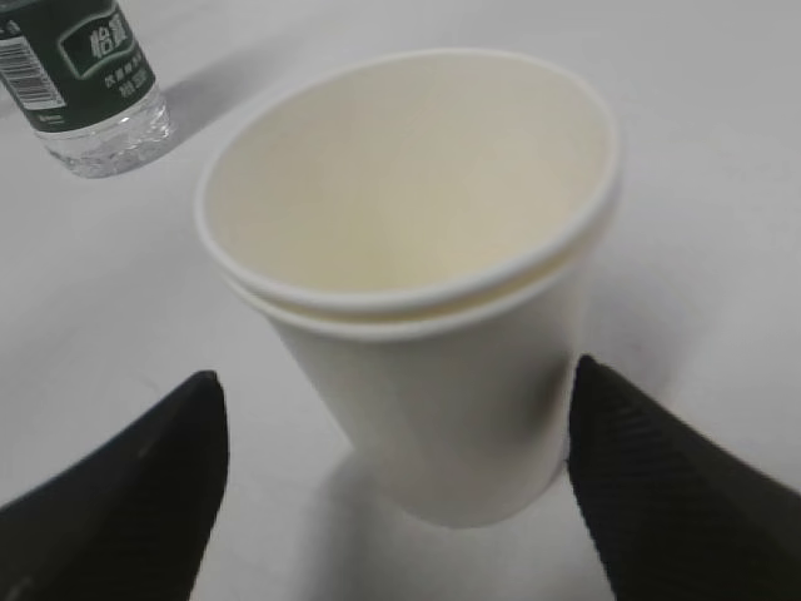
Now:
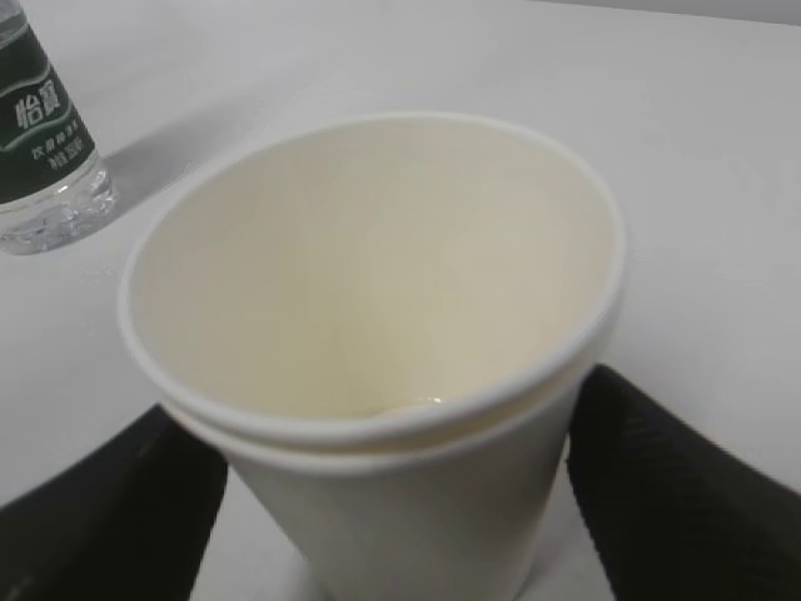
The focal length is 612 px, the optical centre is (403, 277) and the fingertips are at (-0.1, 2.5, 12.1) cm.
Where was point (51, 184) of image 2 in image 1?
[119, 112]
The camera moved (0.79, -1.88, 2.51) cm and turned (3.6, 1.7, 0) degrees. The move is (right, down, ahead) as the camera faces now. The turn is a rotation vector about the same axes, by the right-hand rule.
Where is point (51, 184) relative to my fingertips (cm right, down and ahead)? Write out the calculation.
In image 1: (119, 112)
Lens distortion: small
Without the rotation = (119, 112) rotated by (-3.6, -1.7, 0) degrees = (101, 151)
Disparity in x = 101 - 51 = 50 px
Pixels from centre = 101 - 403 = -302 px
Depth = (focal length · move right - pixels from centre · move ahead) / disparity = (612 · 0.79 - (-302) · 2.51) / 50 = (483.48 - (-758.02)) / 50 = 1241.5 / 50 = 24.8 cm
Right of the camera ≈ -14.1 cm
Down from the camera ≈ -3.7 cm
From the fingertips = (right, down, depth) - fingertips = (-14.1, -3.7, 24.8) - (-0.1, 2.5, 12.1) = (-14.0, -6.2, 12.7) cm
Would the fingertips close on that exact spot? no
